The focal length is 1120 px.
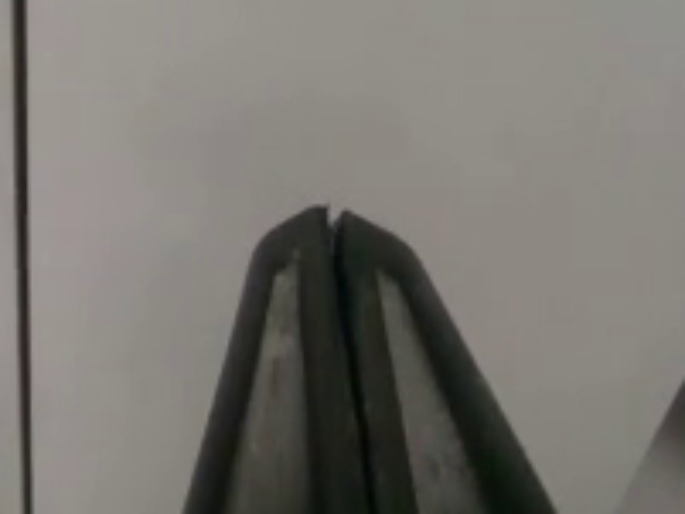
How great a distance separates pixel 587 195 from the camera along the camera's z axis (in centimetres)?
40.6

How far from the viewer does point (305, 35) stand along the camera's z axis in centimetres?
34.8

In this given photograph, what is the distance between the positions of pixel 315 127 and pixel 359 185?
29 millimetres

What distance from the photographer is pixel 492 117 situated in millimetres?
379

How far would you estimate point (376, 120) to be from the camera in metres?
0.372

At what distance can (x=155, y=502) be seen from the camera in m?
0.482

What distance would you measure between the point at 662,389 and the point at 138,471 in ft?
0.736

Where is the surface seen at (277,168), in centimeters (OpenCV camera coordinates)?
(-2.3, -3.0, 37.8)

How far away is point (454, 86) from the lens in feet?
1.209

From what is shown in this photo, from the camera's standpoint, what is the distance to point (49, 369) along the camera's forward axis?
1.379 feet

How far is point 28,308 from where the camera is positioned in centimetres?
40.1

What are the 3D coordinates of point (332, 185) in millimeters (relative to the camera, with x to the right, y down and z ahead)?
(-5, -25, 387)

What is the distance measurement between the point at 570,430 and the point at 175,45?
25.0cm

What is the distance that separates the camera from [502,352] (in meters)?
0.449

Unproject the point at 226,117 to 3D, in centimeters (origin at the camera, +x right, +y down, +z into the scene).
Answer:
(-3.9, -4.5, 36.2)
